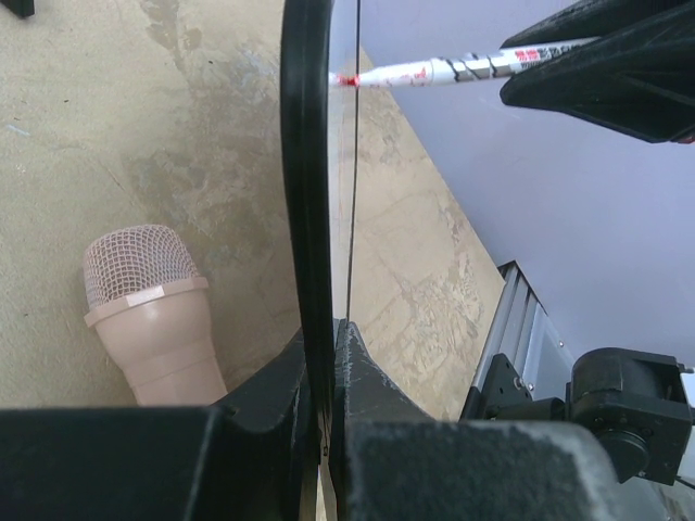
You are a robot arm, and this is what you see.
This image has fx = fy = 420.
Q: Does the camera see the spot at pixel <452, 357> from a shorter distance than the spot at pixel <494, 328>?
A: Yes
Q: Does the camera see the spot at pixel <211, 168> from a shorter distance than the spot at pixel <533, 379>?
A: Yes
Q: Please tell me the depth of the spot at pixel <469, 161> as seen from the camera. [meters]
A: 0.565 m
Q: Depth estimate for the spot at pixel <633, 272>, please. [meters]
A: 0.546 m
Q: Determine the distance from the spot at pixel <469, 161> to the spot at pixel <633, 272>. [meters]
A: 0.258 m
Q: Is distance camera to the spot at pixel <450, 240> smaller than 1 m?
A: Yes
